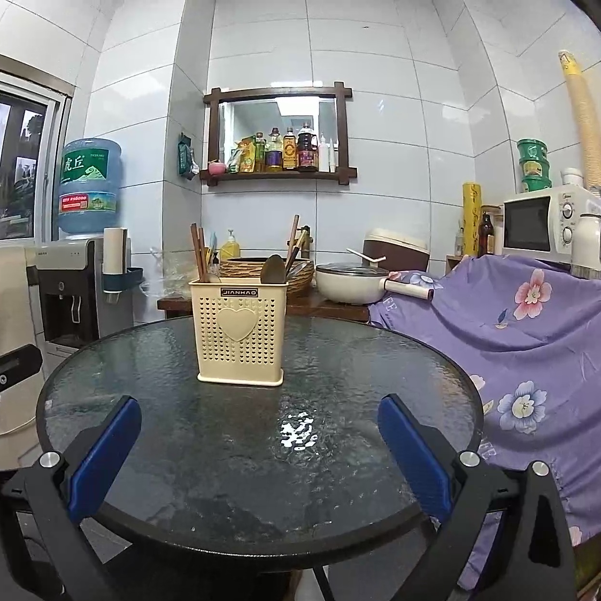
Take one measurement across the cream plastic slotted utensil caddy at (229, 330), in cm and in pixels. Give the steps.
True span ≈ 13.3 cm
Endpoints: (194, 329), (283, 333)
Span in the image = √((283 - 194)² + (333 - 329)²) = 89 px
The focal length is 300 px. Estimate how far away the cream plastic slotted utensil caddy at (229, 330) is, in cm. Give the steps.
Depth = focal length × true span / span in the image = 300 × 13.3 / 89 = 44.8 cm
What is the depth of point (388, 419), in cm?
10.4
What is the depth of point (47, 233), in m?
1.06
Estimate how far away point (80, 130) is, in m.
1.08
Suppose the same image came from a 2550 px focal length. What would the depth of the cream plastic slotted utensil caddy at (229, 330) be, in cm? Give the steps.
Depth = focal length × true span / span in the image = 2550 × 13.3 / 89 = 381.1 cm
